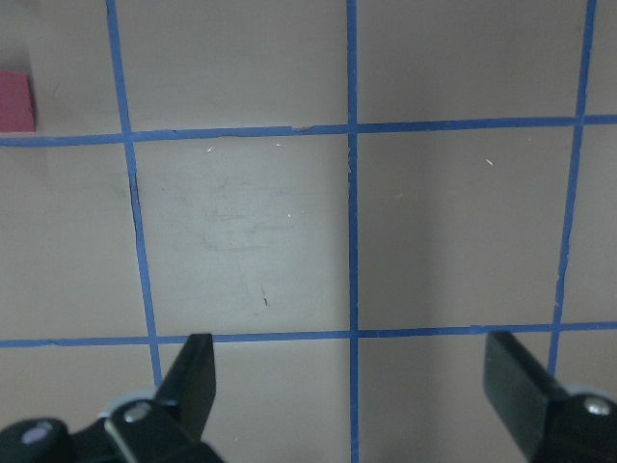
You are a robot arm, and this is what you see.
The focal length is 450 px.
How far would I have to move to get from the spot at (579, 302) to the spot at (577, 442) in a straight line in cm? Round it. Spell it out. fifty-two centimetres
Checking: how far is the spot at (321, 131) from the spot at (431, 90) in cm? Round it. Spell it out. twelve centimetres
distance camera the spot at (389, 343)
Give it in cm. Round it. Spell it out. fifty-four centimetres
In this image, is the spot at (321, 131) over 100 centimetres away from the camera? no
